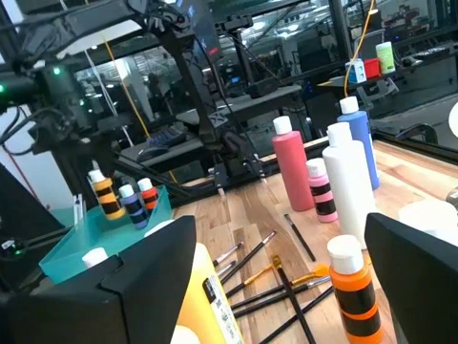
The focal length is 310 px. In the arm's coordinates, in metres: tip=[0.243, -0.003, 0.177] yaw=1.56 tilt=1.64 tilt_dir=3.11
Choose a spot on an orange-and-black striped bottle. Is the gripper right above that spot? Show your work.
Orange-and-black striped bottle: pixel (349, 268)
Going straight down, the gripper lands: below the picture
Offset right in the picture ≈ 0.032 m
Offset up in the picture ≈ 0.116 m
Picture right, in the arm's axes = (cos(yaw), sin(yaw)) = (cos(1.56), sin(1.56)) = (0.011, 1.000)
Picture up, in the arm's axes = (-sin(yaw), cos(yaw)) = (-1.000, 0.011)
Move = offset right × picture right + offset up × picture up = 0.032 × (0.011, 1.000) + 0.116 × (-1.000, 0.011) = (-0.116, 0.033) m
Target = tip + move = (0.243, -0.003) + (-0.116, 0.033) = (0.127, 0.030) m
Distance to move = √((-0.116)² + 0.033²) = 0.121 m
Lined up (within 0.02 m)? 0.121 ≥ 0.02, so no
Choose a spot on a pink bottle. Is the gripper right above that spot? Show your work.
Pink bottle: pixel (290, 152)
Going straight down, the gripper lands: below the picture
Offset right in the picture ≈ 0.023 m
Offset up in the picture ≈ 0.406 m
Picture right, in the arm's axes = (cos(yaw), sin(yaw)) = (cos(1.56), sin(1.56)) = (0.011, 1.000)
Picture up, in the arm's axes = (-sin(yaw), cos(yaw)) = (-1.000, 0.011)
Move = offset right × picture right + offset up × picture up = 0.023 × (0.011, 1.000) + 0.406 × (-1.000, 0.011) = (-0.406, 0.027) m
Target = tip + move = (0.243, -0.003) + (-0.406, 0.027) = (-0.163, 0.024) m
Distance to move = √((-0.406)² + 0.027²) = 0.407 m
Lined up (within 0.02 m)? 0.407 ≥ 0.02, so no
